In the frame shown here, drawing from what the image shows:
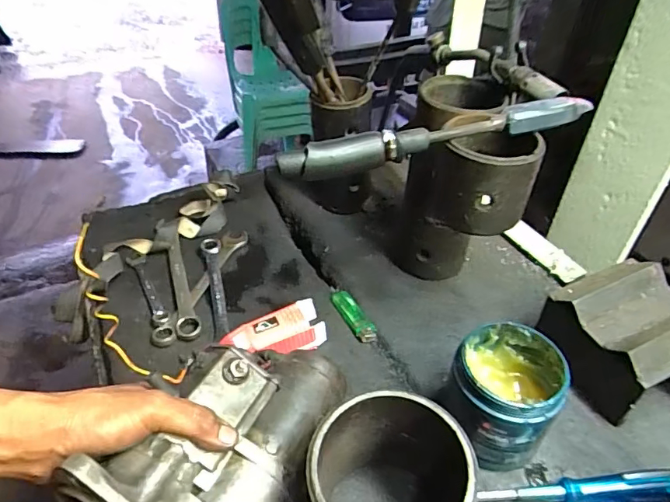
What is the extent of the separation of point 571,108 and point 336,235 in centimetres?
36.3

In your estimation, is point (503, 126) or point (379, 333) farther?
point (379, 333)

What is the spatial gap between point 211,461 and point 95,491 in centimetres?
8.5

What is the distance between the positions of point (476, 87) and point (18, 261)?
240.8 centimetres

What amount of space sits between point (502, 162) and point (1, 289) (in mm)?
2324

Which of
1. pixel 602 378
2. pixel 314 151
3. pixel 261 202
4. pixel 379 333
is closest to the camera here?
pixel 314 151

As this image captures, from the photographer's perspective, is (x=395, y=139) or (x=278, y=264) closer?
(x=395, y=139)

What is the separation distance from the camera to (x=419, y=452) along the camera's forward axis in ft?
1.38

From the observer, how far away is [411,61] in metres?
0.63

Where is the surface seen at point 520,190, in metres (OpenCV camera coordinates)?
(0.158, -0.051, 0.412)

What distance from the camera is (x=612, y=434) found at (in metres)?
0.46

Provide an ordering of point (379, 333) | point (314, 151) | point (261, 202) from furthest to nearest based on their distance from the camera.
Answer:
point (261, 202), point (379, 333), point (314, 151)

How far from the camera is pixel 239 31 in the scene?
2.39 metres

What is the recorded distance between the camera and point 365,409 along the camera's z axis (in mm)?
361

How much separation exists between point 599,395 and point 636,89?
398 millimetres

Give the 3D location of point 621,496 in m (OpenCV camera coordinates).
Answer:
(0.235, 0.202, 0.397)

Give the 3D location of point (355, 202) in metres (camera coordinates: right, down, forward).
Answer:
(0.030, -0.071, 0.705)

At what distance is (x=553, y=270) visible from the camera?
0.60 meters

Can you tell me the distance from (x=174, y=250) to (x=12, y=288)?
6.137 ft

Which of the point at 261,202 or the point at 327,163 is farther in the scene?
the point at 261,202

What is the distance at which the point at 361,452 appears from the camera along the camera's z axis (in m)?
0.41

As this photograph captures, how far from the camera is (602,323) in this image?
465 mm

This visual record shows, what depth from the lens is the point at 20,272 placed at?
2.15 metres
